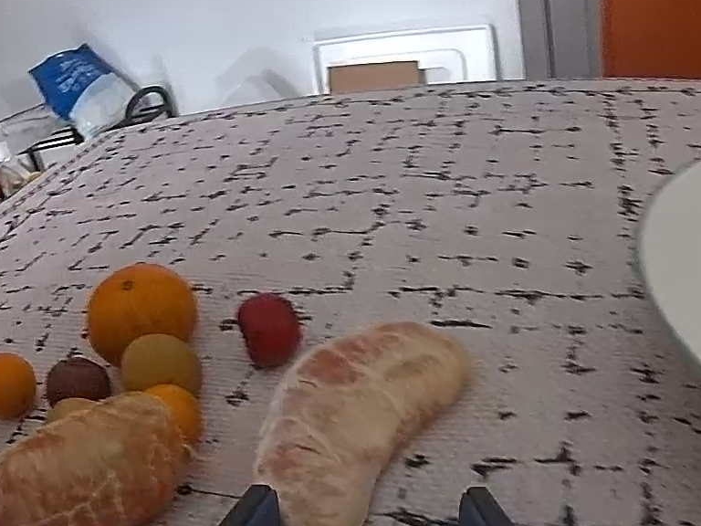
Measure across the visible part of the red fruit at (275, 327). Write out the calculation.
True size ≈ 2.0 cm
Edge pixels: (244, 338), (298, 320)
Apparent size = √((298 - 244)² + (338 - 320)²) = 57 px
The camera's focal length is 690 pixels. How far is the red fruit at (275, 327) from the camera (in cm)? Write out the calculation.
Depth = focal length × true size / apparent size = 690 × 2.0 / 57 = 24.2 cm
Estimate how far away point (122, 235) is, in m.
0.351
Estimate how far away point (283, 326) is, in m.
0.233
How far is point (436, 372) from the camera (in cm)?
20.3
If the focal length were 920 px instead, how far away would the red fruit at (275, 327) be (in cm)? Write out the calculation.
Depth = focal length × true size / apparent size = 920 × 2.0 / 57 = 32.3 cm
